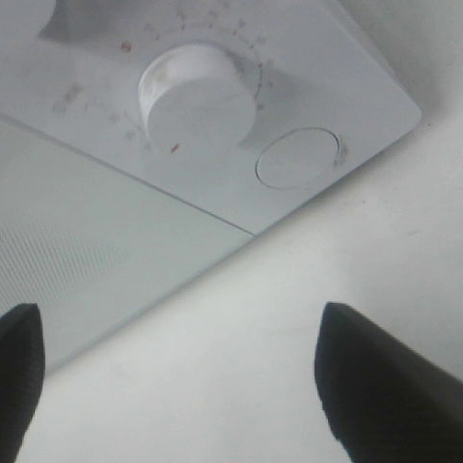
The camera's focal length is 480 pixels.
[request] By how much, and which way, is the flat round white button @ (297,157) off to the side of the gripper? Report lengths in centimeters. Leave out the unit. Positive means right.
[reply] 5.3
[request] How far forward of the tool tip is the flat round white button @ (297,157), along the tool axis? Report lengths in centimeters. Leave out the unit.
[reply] 9.5
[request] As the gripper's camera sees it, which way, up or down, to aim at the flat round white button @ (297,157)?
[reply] up
